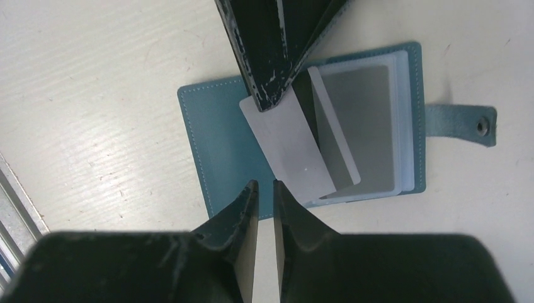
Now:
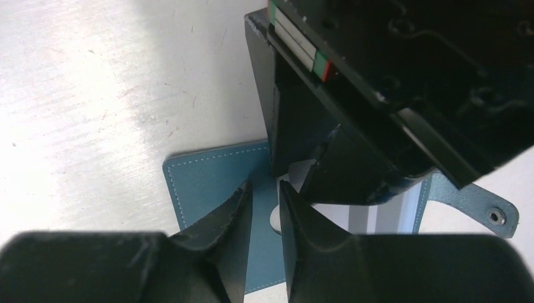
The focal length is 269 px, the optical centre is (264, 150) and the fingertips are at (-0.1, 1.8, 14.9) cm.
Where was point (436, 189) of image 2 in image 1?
[435, 123]
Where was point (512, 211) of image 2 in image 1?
[493, 114]
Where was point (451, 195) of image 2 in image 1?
[449, 125]
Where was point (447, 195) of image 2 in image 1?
[446, 126]
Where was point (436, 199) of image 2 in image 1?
[437, 134]
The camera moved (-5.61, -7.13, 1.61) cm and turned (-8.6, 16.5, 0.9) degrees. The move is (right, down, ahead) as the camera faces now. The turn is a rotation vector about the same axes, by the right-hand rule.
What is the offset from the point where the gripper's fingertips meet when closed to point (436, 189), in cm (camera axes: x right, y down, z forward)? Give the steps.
Match in image 1: (435, 123)
Lens distortion: small
Corrected for the turn = (435, 123) rotated by (8.6, -16.5, -0.9) degrees = (343, 85)
Disparity in y = 85 - 189 = -104 px
Pixels from centre = 85 - 150 = -65 px
Depth = (focal length × move down - pixels from centre × move ahead) / disparity = (269 × (-7.13) - (-65) × 1.61) / (-104) = (-1917.97 - (-104.65)) / (-104) = -1813.32 / (-104) = 17.4 cm
Right of the camera ≈ 11.3 cm
Down from the camera ≈ 2.6 cm
From the fingertips = (right, down, depth) - fingertips = (11.3, 2.6, 17.4) - (-0.1, 1.8, 14.9) = (11.4, 0.8, 2.5) cm
Between the fingers? no
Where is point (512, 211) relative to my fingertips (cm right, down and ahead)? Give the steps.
Match in image 1: (493, 114)
Lens distortion: small
Corrected for the turn = (493, 114) rotated by (8.6, -16.5, -0.9) degrees = (387, 79)
Disparity in y = 79 - 211 = -132 px
Pixels from centre = 79 - 150 = -71 px
Depth = (focal length × move down - pixels from centre × move ahead) / disparity = (269 × (-7.13) - (-71) × 1.61) / (-132) = (-1917.97 - (-114.31)) / (-132) = -1803.66 / (-132) = 13.7 cm
Right of the camera ≈ 12.9 cm
Down from the camera ≈ 3.2 cm
From the fingertips = (right, down, depth) - fingertips = (12.9, 3.2, 13.7) - (-0.1, 1.8, 14.9) = (13.0, 1.4, -1.2) cm
Between the fingers? no
